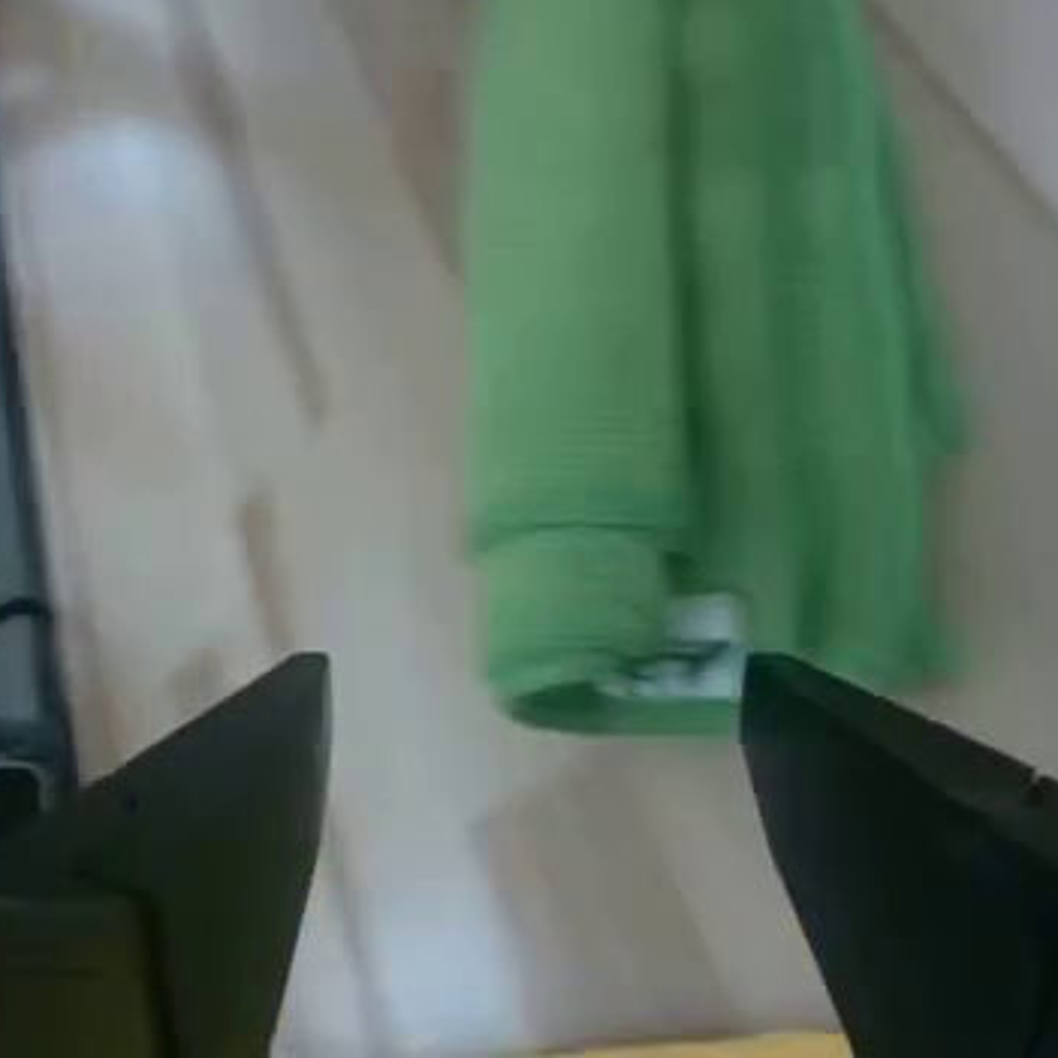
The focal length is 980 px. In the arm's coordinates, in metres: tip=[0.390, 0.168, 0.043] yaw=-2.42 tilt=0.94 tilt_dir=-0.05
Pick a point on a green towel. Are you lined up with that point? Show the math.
Green towel: pixel (718, 408)
Spot straight below the gripper: (722, 702)
Error right in the picture ~ 0.003 m
Error up in the picture ~ 0.044 m
Picture right, in the arm's axes = (cos(yaw), sin(yaw)) = (cos(-2.42), sin(-2.42)) = (-0.751, -0.661)
Picture up, in the arm's axes = (-sin(yaw), cos(yaw)) = (0.661, -0.751)
Move = error right * picture right + error up * picture up = 0.003 * (-0.751, -0.661) + 0.044 * (0.661, -0.751) = (0.027, -0.035) m
New position = tip + move = (0.390, 0.168) + (0.027, -0.035) = (0.417, 0.133) m
Length of the move = sqrt(0.027**2 + (-0.035)**2) = 0.044 m
Lined up (within 0.02 m)? 0.044 >= 0.02, so no
